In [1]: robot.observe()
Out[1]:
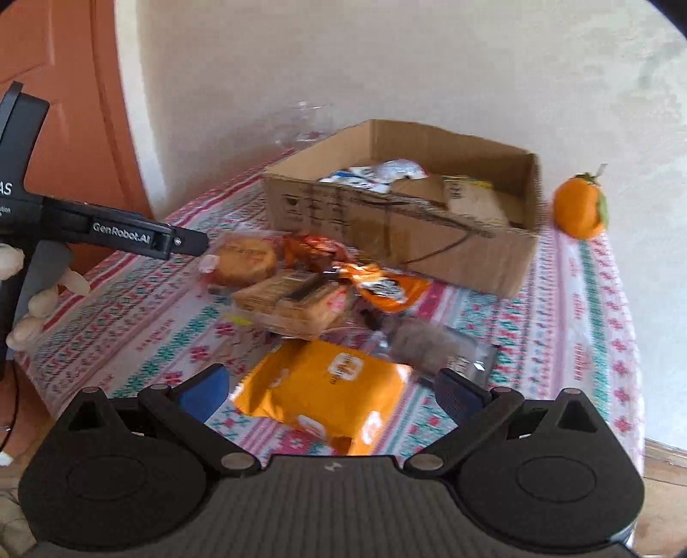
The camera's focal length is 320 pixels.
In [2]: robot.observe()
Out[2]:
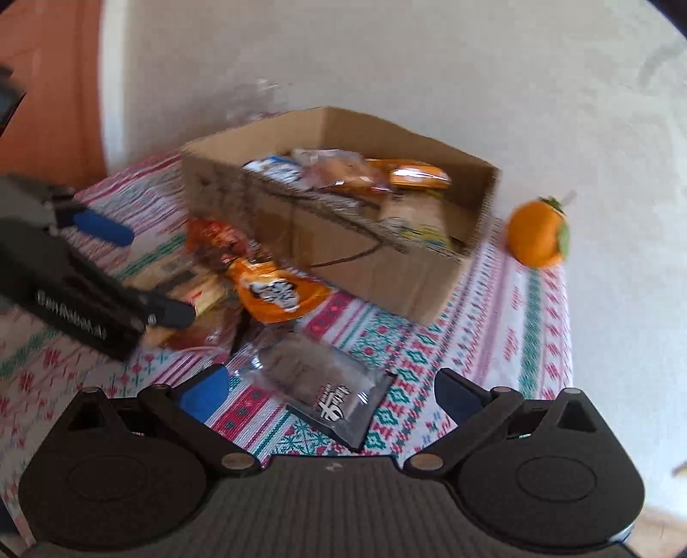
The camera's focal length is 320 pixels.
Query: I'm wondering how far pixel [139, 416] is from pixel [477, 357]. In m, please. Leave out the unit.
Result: 0.222
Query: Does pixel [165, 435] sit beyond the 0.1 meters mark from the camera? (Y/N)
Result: N
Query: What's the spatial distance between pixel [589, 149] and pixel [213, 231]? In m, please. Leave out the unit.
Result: 0.462
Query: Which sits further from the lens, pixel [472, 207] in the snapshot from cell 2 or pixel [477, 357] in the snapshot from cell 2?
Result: pixel [472, 207] in the snapshot from cell 2
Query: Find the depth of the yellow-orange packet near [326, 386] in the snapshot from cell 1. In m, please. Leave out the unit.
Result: 0.165
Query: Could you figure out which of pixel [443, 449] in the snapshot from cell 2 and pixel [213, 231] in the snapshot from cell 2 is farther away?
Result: pixel [213, 231] in the snapshot from cell 2
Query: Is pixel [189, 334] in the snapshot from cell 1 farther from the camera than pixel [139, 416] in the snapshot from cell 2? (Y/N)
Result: Y
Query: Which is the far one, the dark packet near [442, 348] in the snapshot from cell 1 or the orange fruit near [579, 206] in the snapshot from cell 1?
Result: orange fruit
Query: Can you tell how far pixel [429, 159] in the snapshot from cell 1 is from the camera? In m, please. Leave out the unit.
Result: 0.428
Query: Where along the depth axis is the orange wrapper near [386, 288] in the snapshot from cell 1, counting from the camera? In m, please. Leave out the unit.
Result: 0.253
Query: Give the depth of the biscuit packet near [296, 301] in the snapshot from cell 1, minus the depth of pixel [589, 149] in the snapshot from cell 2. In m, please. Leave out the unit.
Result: -0.098
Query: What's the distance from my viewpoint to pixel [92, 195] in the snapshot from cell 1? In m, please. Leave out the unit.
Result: 0.674
